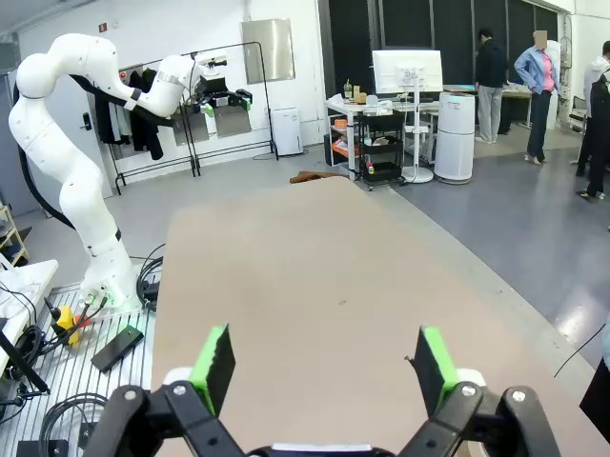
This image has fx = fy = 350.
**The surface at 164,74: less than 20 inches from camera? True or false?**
False.

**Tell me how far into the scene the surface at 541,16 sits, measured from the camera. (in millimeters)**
4202 millimeters.

